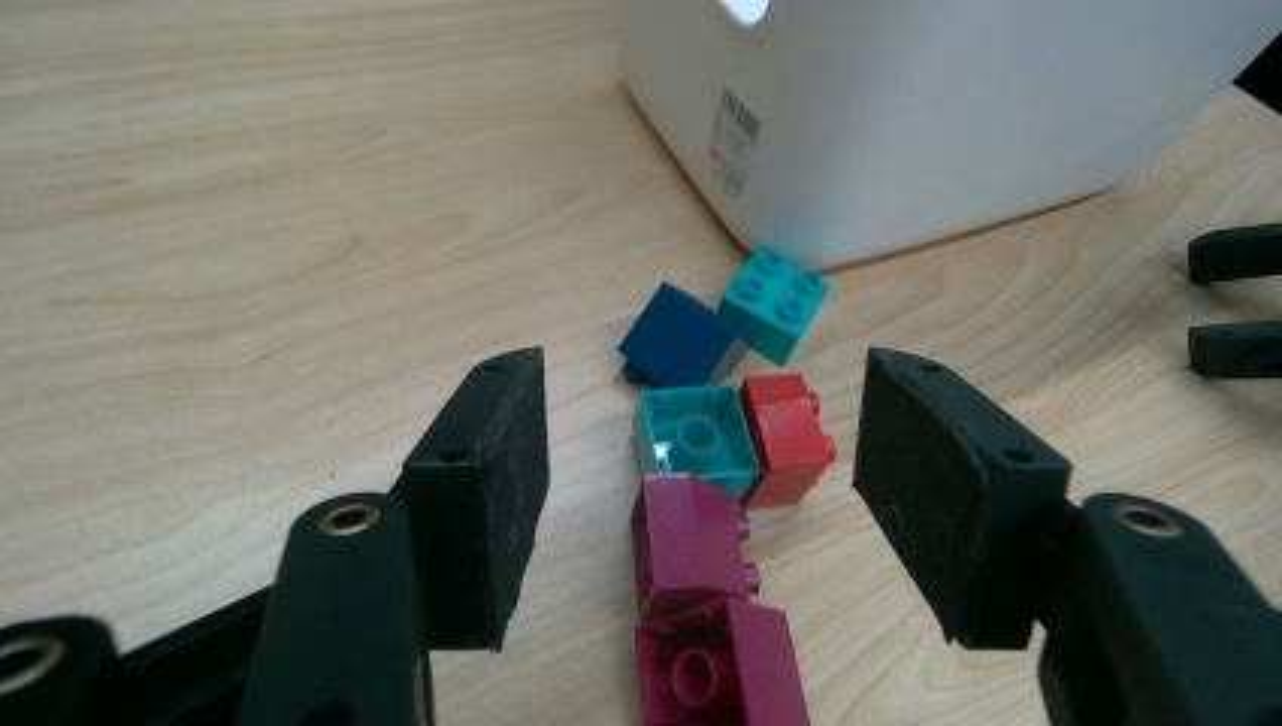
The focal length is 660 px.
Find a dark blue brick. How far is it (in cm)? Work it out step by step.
Location: (675, 334)
Edges: (638, 322), (717, 377)
Size in the image = sqrt((717 - 638)^2 + (377 - 322)^2) = 96 px
True size: about 3.3 cm
Distance = focal length * true size / size in the image = 660 * 3.3 / 96 = 22.7 cm
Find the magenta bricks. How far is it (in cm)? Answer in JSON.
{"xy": [702, 603], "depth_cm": 17.0}
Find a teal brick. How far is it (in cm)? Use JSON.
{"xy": [696, 437], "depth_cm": 20.6}
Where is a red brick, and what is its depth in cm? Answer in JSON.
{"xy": [787, 437], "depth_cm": 19.3}
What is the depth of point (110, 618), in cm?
17.0
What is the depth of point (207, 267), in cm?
23.7
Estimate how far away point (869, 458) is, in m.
0.098
